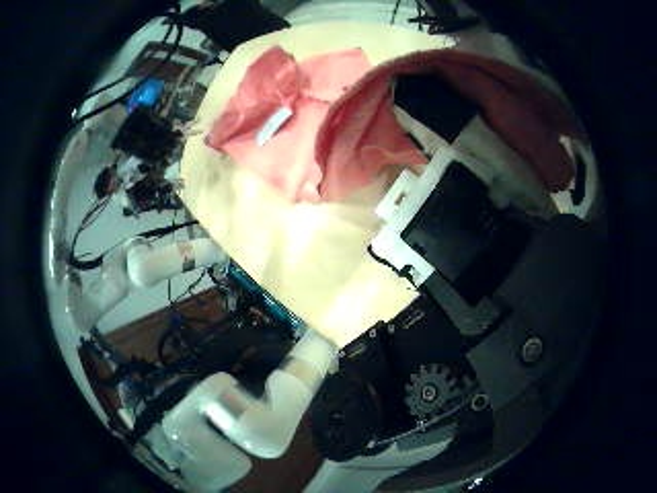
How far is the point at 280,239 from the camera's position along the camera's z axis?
0.325 m

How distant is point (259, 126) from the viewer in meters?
0.252

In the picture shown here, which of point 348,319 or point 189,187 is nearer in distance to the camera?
point 348,319

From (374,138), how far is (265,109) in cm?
21.1

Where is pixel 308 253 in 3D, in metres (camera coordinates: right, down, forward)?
(-0.029, 0.023, 0.302)

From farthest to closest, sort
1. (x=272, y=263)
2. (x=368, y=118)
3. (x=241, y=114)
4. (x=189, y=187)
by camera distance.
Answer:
(x=189, y=187) → (x=272, y=263) → (x=241, y=114) → (x=368, y=118)

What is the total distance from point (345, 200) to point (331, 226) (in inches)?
2.10

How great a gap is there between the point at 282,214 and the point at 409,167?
0.249 metres

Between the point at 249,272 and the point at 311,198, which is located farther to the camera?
the point at 249,272

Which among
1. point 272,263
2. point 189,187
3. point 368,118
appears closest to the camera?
point 368,118

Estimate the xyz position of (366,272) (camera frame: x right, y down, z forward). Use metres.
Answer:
(0.075, 0.052, 0.263)

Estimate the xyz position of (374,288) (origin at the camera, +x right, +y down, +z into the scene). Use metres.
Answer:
(0.091, 0.083, 0.262)

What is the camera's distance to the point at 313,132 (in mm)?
222

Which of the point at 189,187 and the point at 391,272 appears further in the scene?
the point at 189,187

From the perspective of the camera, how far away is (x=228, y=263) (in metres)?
0.488

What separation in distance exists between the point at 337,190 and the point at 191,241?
0.472 m

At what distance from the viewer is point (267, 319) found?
478mm

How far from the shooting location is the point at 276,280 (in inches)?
13.86

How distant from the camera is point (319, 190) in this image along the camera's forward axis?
0.809ft

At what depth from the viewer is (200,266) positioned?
15.82 inches

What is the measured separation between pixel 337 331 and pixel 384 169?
0.330 m

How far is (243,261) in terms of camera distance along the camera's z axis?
390mm

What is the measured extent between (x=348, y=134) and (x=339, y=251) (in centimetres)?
19.5
